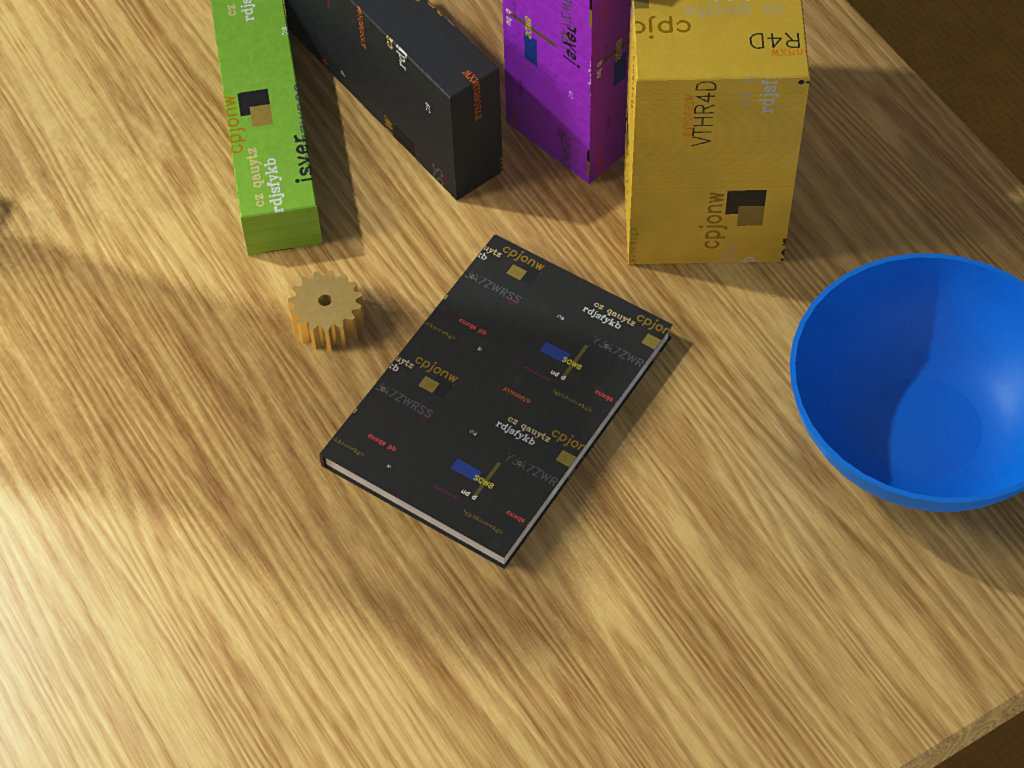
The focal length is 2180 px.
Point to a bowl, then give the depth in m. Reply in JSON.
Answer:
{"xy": [917, 380], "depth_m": 1.224}

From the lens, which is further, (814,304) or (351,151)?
(351,151)

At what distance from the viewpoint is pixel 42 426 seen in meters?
1.223

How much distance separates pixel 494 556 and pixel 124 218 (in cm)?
32.1

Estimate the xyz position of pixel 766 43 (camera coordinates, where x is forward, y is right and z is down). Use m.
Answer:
(1.148, 0.134, -0.179)

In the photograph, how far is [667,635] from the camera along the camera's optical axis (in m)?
1.146

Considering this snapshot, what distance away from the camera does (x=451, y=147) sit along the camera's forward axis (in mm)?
1262

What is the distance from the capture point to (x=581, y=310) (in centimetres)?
124.2

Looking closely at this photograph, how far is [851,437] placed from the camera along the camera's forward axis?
1.202 metres

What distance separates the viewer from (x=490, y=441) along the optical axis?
1197 mm

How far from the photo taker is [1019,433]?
47.01 inches

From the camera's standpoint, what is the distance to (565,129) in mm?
1285

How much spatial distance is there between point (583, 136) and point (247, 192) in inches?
7.80

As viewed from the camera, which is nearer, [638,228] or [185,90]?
[638,228]

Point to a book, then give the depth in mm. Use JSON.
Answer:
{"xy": [497, 399], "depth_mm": 1211}

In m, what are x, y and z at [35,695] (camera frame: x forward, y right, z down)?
(1.135, -0.248, 0.162)

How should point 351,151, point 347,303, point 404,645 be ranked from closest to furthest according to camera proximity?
point 404,645
point 347,303
point 351,151

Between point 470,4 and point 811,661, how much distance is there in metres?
0.495

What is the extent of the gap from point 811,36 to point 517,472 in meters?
0.372
